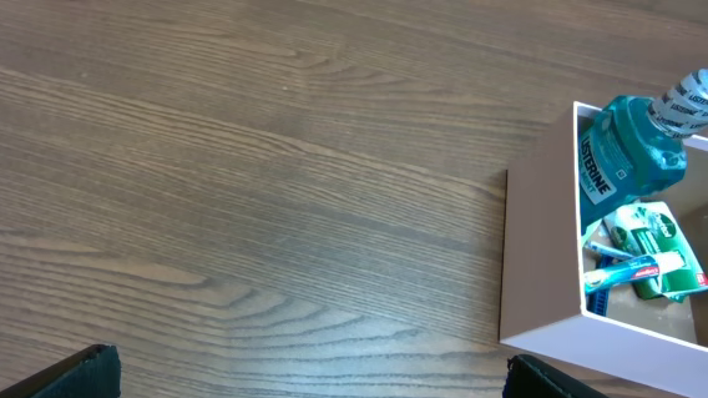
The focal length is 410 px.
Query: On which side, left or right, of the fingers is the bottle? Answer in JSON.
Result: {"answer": "right"}
